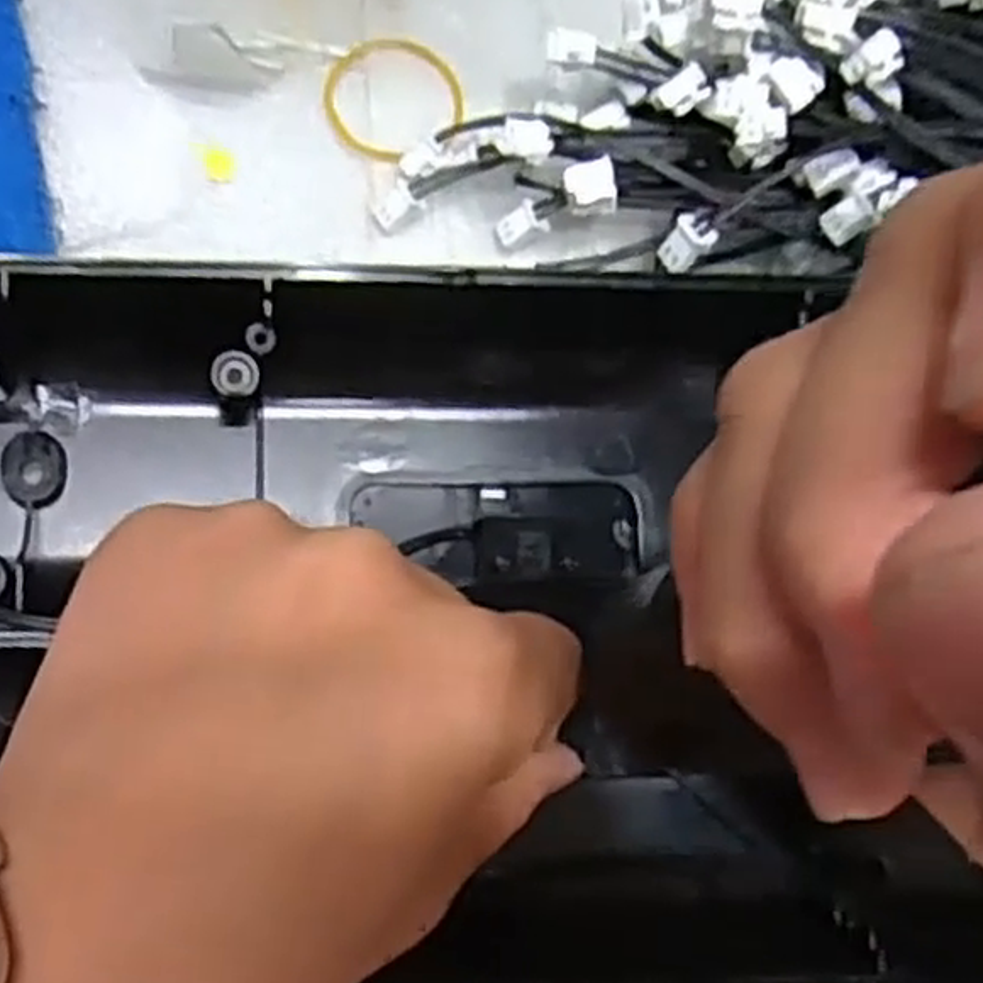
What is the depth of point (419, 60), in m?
0.263
